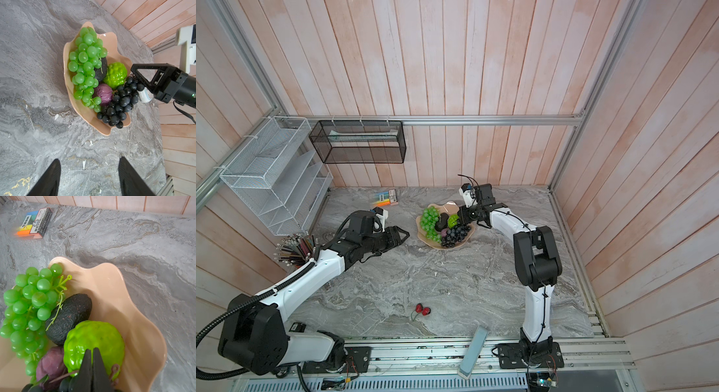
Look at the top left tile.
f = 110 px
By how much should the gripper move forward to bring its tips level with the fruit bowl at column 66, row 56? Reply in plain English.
The forward offset of the fruit bowl at column 66, row 56 from the gripper's fingertips along the gripper's pointing direction is 6.0 in.
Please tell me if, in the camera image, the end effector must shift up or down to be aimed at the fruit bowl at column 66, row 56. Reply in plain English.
In the camera picture, the jaws need to travel toward the fruit bowl at column 66, row 56 by going up.
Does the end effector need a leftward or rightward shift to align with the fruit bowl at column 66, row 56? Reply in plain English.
To center on the fruit bowl at column 66, row 56, the arm must translate left.
